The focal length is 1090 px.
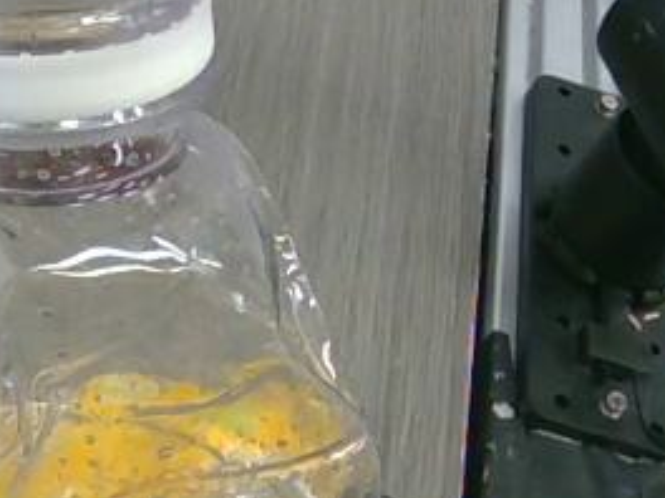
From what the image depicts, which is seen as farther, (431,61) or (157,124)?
(431,61)

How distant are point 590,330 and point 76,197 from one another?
1.290 feet

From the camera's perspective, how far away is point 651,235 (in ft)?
1.504

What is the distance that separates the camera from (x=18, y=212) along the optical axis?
0.096m

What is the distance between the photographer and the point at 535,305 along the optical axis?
0.473 meters

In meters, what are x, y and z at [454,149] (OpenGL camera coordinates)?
(0.053, 0.045, -0.531)

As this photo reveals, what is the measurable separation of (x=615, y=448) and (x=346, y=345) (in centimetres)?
11.2

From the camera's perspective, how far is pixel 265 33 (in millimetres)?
537

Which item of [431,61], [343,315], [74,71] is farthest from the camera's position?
[431,61]

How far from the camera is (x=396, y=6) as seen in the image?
0.582 meters

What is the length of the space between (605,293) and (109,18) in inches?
16.34

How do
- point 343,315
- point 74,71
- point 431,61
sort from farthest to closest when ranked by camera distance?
point 431,61 > point 343,315 > point 74,71

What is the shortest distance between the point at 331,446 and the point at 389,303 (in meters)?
0.344

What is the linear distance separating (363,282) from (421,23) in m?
0.176

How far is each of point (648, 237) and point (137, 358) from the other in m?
0.384

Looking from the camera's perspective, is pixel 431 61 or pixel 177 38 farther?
pixel 431 61

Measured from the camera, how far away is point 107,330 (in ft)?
0.330

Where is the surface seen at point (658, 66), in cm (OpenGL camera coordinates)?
(10.9, 6.1, -41.1)

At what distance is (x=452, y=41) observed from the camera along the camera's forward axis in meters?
0.579

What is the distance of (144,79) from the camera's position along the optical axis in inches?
3.66

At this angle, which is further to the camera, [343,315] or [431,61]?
[431,61]

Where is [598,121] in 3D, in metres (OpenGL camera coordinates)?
(0.121, 0.058, -0.555)

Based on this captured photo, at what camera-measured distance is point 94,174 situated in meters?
0.097
